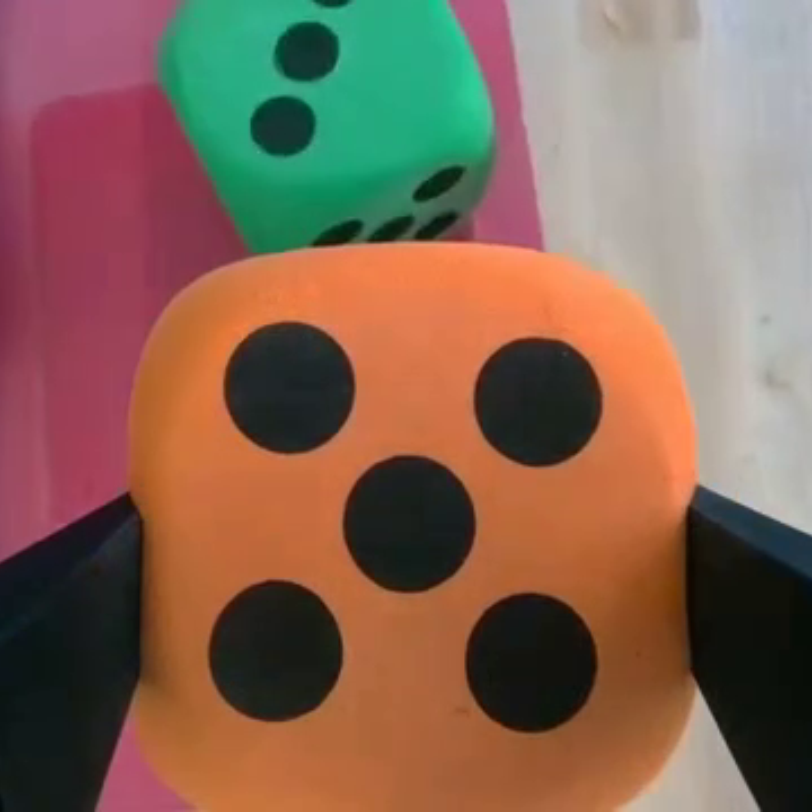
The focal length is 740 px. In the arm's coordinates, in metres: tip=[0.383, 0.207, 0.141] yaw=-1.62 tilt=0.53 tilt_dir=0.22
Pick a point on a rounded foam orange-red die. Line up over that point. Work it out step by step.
Rounded foam orange-red die: pixel (413, 589)
Where the gripper would land: (423, 528)
Offset right in the picture: about 0.000 m
Offset up in the picture: about -0.007 m
Picture right, in the arm's axes = (cos(yaw), sin(yaw)) = (cos(-1.62), sin(-1.62)) = (-0.049, -0.999)
Picture up, in the arm's axes = (-sin(yaw), cos(yaw)) = (0.999, -0.049)
Move = offset right * picture right + offset up * picture up = 0.000 * (-0.049, -0.999) + (-0.007) * (0.999, -0.049) = (-0.007, 0.000) m
Target = tip + move = (0.383, 0.207) + (-0.007, 0.000) = (0.376, 0.207) m
Distance to move = sqrt((-0.007)^2 + 0.000^2) = 0.007 m
Lined up before moving (within 0.02 m)? 0.007 < 0.02, so yes
